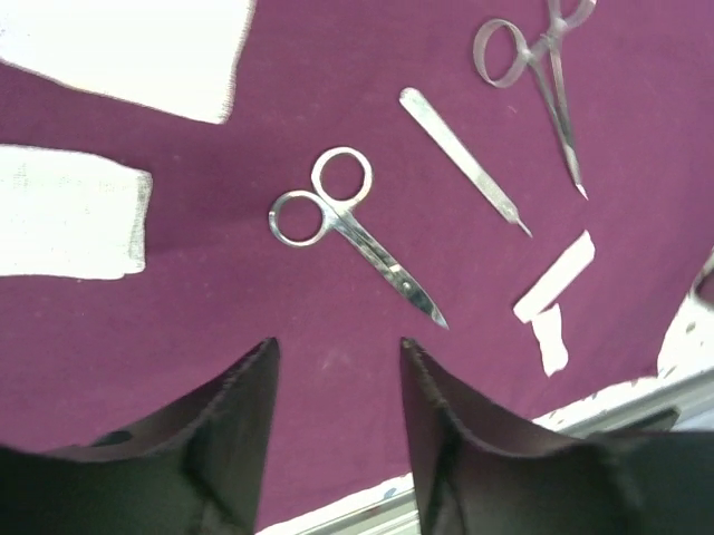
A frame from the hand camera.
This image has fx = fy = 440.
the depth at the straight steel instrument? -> 8.4 in.
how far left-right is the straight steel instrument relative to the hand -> 2.3 in to the right.
